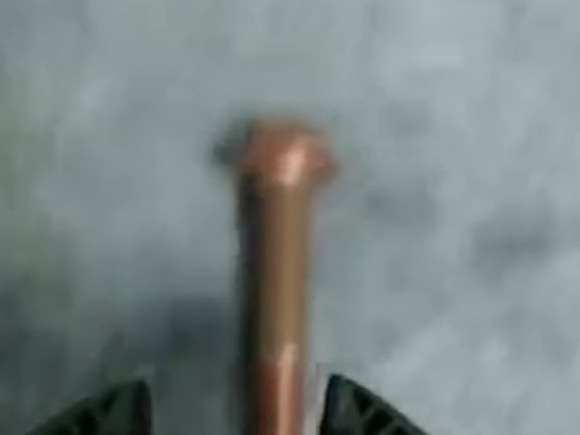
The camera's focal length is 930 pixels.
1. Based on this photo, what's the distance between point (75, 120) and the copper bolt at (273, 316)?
54 mm
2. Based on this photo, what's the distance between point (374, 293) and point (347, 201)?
20 mm
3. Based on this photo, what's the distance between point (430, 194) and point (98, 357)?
72 mm
